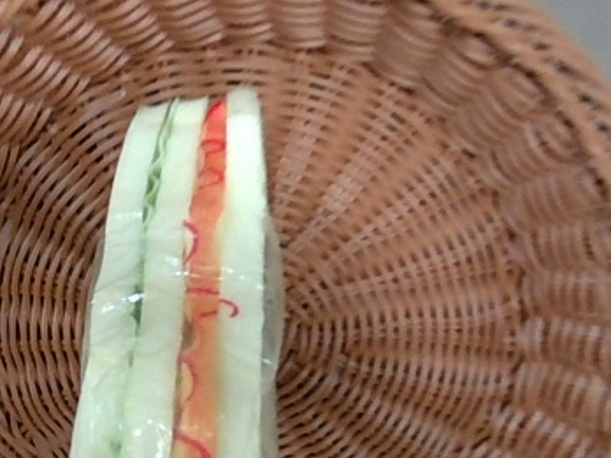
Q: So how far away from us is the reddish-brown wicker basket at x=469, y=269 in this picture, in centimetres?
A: The camera is 27.1 centimetres from the reddish-brown wicker basket at x=469, y=269.
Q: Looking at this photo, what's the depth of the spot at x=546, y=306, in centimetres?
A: Roughly 26.5 centimetres from the viewpoint.
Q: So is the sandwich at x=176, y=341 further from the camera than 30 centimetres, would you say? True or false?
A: false
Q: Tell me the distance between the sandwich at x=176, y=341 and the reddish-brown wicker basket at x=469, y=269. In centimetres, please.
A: roughly 13.6 centimetres
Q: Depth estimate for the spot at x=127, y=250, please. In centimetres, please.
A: 19.2 centimetres or so.
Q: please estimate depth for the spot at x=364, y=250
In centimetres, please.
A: Depth: 26.7 centimetres.
